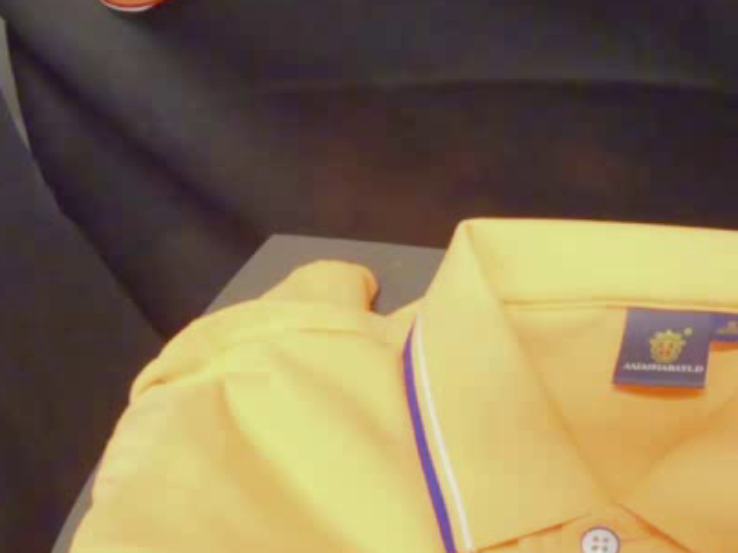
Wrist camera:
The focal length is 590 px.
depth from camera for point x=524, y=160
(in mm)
576
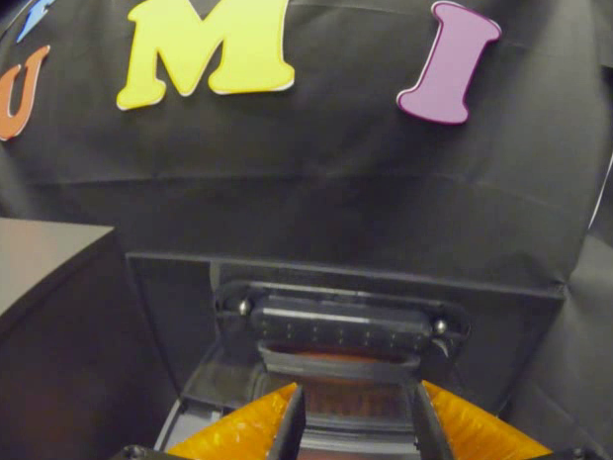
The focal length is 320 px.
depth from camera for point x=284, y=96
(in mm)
495
